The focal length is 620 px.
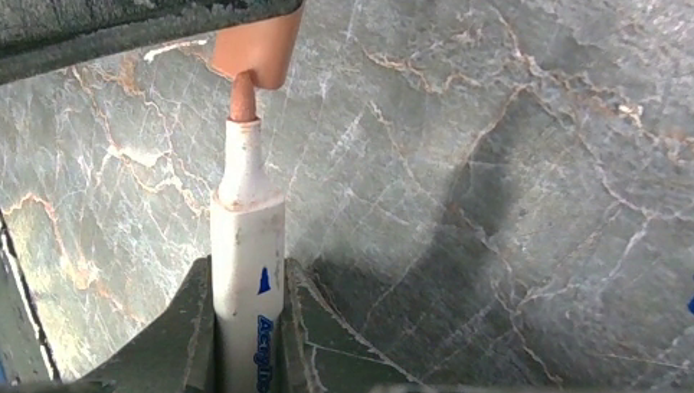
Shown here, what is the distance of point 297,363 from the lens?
0.285ft

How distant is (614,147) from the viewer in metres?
0.103

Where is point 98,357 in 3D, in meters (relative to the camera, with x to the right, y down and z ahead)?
(-0.096, 0.062, 0.228)

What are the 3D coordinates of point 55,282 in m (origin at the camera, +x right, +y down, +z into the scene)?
(-0.125, 0.037, 0.252)

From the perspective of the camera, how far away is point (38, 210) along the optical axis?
26.1cm

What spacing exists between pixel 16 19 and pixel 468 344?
96 millimetres

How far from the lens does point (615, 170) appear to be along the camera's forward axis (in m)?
0.103

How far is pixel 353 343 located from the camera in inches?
3.73

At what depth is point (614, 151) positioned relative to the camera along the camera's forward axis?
103 millimetres

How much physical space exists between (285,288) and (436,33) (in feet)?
0.187

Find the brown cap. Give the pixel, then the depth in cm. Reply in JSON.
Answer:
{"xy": [274, 48], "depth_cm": 9.4}

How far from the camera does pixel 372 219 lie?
0.445 feet

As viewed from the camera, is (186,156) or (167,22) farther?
(186,156)

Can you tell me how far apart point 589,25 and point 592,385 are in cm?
5.8

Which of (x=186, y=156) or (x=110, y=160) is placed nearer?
(x=186, y=156)

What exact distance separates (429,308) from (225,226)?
48mm

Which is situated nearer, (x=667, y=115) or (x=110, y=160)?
(x=667, y=115)

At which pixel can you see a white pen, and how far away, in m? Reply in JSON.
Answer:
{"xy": [244, 220], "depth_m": 0.101}

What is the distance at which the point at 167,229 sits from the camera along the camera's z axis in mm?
190
